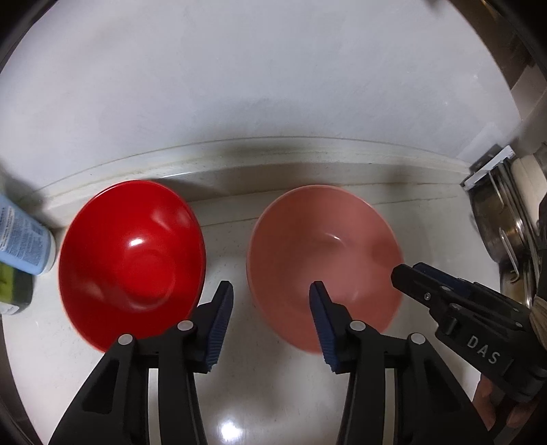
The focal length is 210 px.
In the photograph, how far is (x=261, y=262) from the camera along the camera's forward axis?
14.8 centimetres

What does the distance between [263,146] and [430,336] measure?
28.4cm

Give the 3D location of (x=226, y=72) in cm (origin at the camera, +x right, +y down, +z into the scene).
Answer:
(-2.8, -9.8, 10.0)

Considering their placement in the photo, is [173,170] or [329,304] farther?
[173,170]

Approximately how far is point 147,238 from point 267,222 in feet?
0.331

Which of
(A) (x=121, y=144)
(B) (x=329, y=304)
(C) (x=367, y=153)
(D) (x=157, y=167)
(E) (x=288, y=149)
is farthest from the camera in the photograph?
(C) (x=367, y=153)

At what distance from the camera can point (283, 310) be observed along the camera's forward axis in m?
0.148

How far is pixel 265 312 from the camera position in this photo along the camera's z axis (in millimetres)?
126

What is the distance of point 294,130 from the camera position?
16.1cm

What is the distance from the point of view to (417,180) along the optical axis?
0.842 feet

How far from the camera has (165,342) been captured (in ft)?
0.211

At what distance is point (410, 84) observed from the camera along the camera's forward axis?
0.381 feet

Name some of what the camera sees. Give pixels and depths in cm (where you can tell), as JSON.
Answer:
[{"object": "red bowl", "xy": [131, 259], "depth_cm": 15.1}, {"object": "blue label", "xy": [24, 239]}, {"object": "pale counter", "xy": [273, 393], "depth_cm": 14.1}, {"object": "pink bowl", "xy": [321, 263], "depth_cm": 17.7}, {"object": "white wall", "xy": [273, 85], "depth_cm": 11.7}, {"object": "rack", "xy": [505, 219]}]

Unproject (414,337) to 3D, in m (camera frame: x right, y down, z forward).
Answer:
(0.057, 0.041, 0.062)

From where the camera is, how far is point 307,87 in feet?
0.397

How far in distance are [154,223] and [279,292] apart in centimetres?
11.1

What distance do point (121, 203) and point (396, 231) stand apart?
28.3 centimetres

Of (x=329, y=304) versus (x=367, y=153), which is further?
(x=367, y=153)
